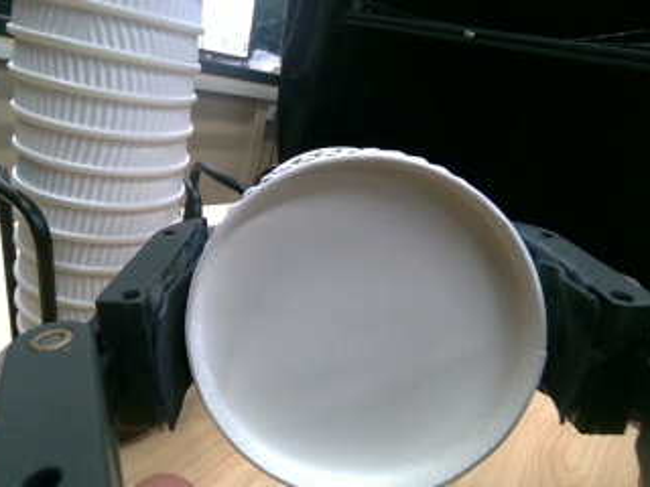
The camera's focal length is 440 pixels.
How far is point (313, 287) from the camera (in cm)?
8.5
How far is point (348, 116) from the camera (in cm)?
158.4
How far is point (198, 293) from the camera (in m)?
0.083
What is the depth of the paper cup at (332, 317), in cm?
8.0
